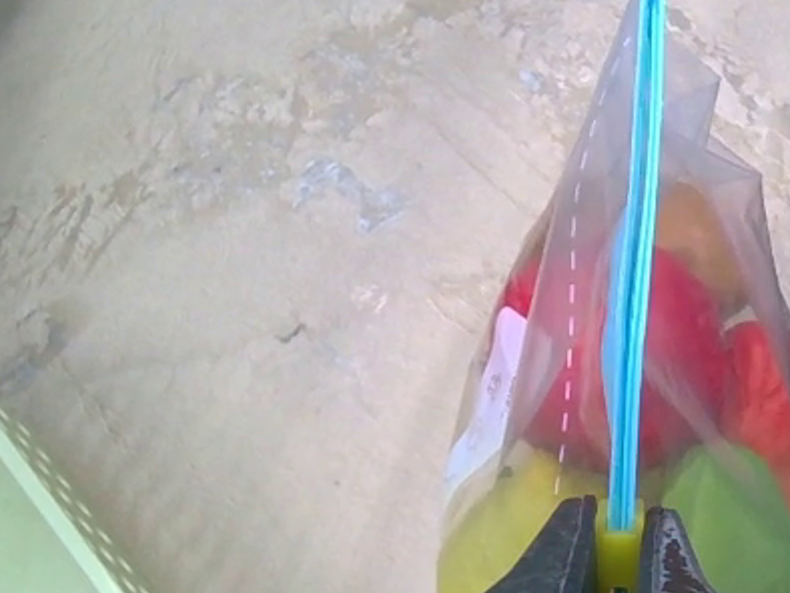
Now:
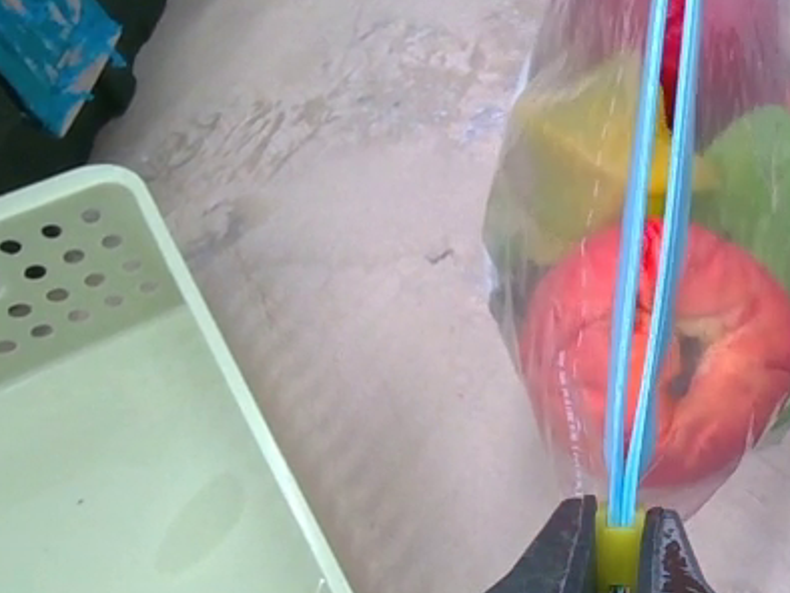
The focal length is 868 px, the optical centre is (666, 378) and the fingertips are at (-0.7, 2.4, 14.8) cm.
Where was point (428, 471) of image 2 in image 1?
[313, 571]
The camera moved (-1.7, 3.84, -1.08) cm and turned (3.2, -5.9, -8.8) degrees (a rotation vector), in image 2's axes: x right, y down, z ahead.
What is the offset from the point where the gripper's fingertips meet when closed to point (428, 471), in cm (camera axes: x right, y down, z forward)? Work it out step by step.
Match in image 1: (313, 571)
Lens distortion: small
With the camera's turn undone = (313, 571) rotated by (-3.2, 5.9, 8.8) degrees = (381, 566)
Disparity in y = 566 − 471 = 95 px
Pixels from centre = 566 − 378 = 188 px
Depth = (focal length × move down − pixels from centre × move ahead) ÷ disparity = (868 × 3.84 − 188 × (-1.08)) ÷ 95 = (3333.12 − (-203.04)) ÷ 95 = 3536.16 ÷ 95 = 37.2 cm
Right of the camera = (x − centre x) × depth ÷ focal length = (428 − 666) × 37.2 ÷ 868 = -10.2 cm
Down from the camera = (y − centre y) × depth ÷ focal length = (471 − 378) × 37.2 ÷ 868 = 4.0 cm
From the fingertips = (right, down, depth) − fingertips = (-10.2, 4.0, 37.2) − (-0.7, 2.4, 14.8) = (-9.5, 1.6, 22.4) cm
Between the fingers? no
